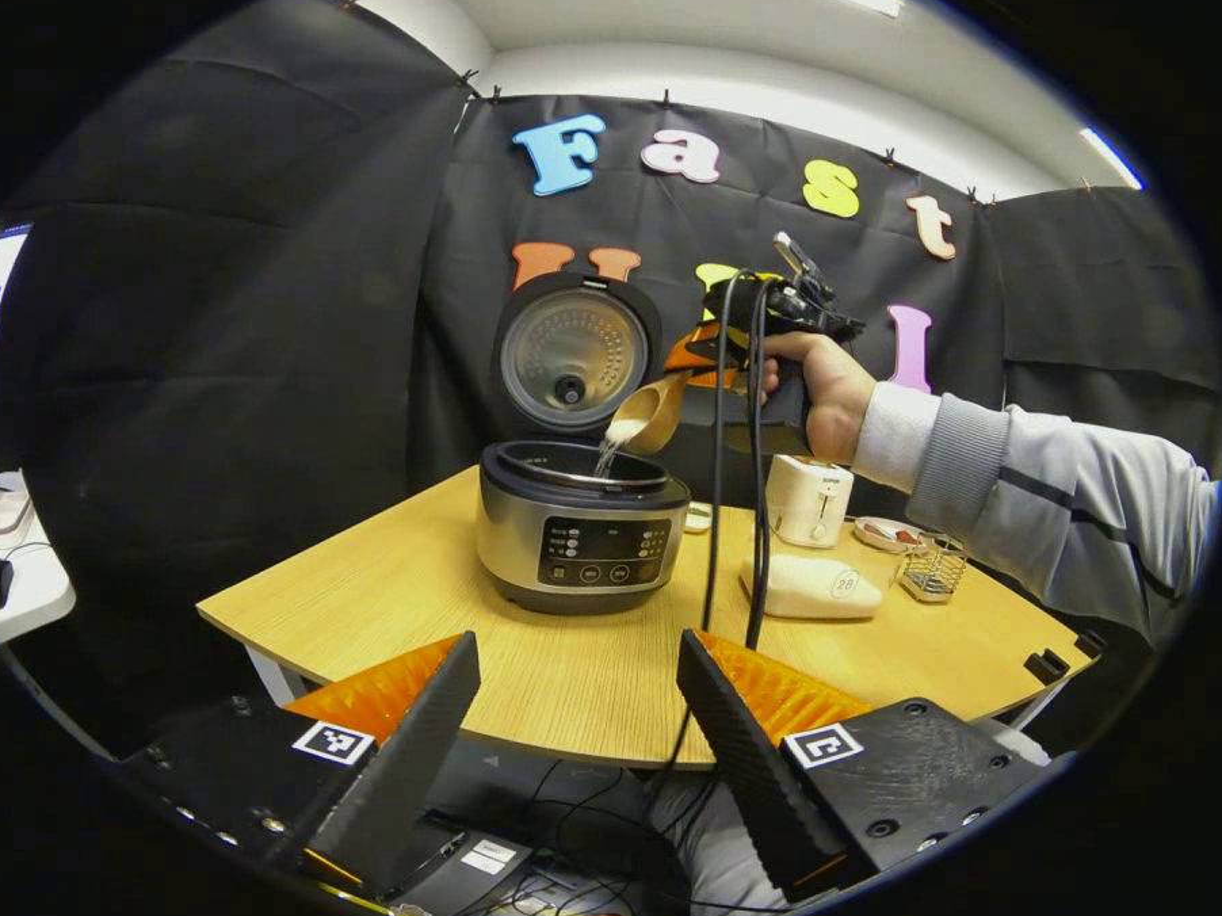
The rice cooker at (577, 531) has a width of 20 cm.
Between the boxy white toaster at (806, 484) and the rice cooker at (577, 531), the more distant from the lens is the boxy white toaster.
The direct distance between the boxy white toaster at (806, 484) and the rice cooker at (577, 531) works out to 49 cm.
